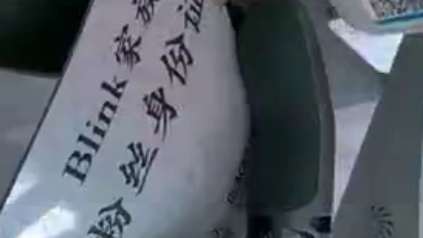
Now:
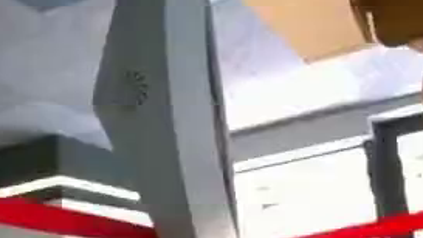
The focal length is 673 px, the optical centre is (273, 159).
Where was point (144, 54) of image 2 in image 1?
[393, 187]
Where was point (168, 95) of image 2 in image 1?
[414, 236]
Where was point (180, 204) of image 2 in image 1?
out of view
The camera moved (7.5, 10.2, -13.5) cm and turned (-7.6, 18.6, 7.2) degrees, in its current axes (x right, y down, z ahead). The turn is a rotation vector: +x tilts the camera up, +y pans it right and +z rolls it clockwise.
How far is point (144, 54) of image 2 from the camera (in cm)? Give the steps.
In image 1: (393, 187)
Lens distortion: small
With the camera's turn undone = (393, 187) rotated by (7.6, -18.6, -7.2) degrees = (170, 96)
Disparity in y = 96 - 54 = 42 px
Pixels from centre = 96 - 159 = -63 px
Depth = (focal length * move down - pixels from centre * move ahead) / disparity = (673 * 10.2 - (-63) * (-13.5)) / 42 = (6864.6 - 850.5) / 42 = 6014.1 / 42 = 143.2 cm
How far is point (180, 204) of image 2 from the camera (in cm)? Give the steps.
In image 1: out of view, so can't triangulate
Depth by eye ~ 134.6 cm
